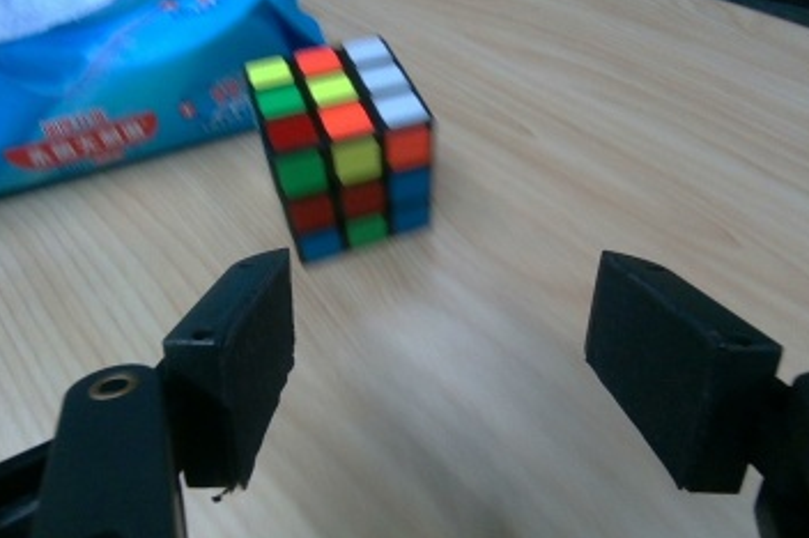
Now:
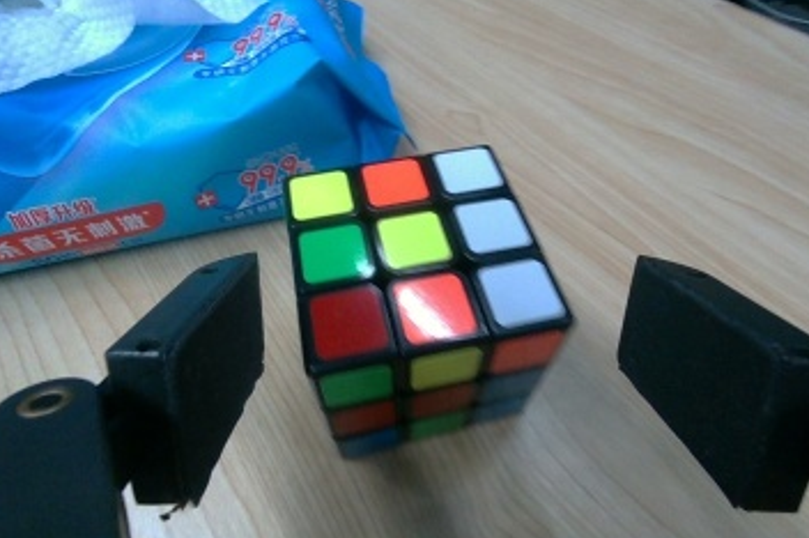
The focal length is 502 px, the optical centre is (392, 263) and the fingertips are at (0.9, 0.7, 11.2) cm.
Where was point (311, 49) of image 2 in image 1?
out of view
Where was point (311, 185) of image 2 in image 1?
[261, 65]
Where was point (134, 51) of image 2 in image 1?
[125, 1]
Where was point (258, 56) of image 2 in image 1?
out of view
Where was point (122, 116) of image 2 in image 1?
[123, 45]
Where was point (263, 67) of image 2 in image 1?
[220, 5]
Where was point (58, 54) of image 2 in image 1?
[69, 5]
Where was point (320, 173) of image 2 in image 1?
[265, 56]
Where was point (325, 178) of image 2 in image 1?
[269, 59]
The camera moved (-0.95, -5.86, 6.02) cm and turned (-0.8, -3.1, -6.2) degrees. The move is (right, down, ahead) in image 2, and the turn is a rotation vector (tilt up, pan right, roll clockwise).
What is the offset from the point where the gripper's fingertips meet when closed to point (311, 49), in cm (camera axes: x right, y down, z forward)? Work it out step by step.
Match in image 1: out of view, so can't triangulate
Estimated depth ≈ 15.0 cm
Right of the camera = (x − centre x) × depth / focal length = (311 − 392) × 15.0 / 502 = -2.4 cm
Down from the camera = (y − centre y) × depth / focal length = (49 − 263) × 15.0 / 502 = -6.4 cm
From the fingertips = (right, down, depth) − fingertips = (-2.4, -6.4, 15.0) − (0.9, 0.7, 11.2) = (-3.3, -7.1, 3.8) cm
Between the fingers? no
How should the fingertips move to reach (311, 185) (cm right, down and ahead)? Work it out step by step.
Match in image 1: (261, 65)
Lens distortion: small
With the camera's turn undone = (261, 65) rotated by (0.8, 3.1, 6.2) degrees = (311, 48)
Disparity in y = 48 − 185 = -137 px
Pixels from centre = 48 − 263 = -215 px
Depth = (focal length × move down − pixels from centre × move ahead) / disparity = (502 × (-5.86) − (-215) × 6.02) / (-137) = (-2941.72 − (-1294.3)) / (-137) = -1647.42 / (-137) = 12.0 cm
Right of the camera = (x − centre x) × depth / focal length = (311 − 392) × 12.0 / 502 = -1.9 cm
Down from the camera = (y − centre y) × depth / focal length = (185 − 263) × 12.0 / 502 = -1.9 cm
From the fingertips = (right, down, depth) − fingertips = (-1.9, -1.9, 12.0) − (0.9, 0.7, 11.2) = (-2.8, -2.6, 0.8) cm
Between the fingers? no
